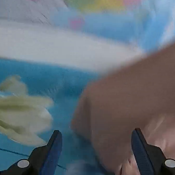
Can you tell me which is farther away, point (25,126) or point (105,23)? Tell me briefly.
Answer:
Point (105,23), I'd say.
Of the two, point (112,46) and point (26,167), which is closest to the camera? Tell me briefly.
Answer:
Point (26,167) is closer to the camera.
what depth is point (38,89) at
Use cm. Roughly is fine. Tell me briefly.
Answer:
The depth is 44 cm.
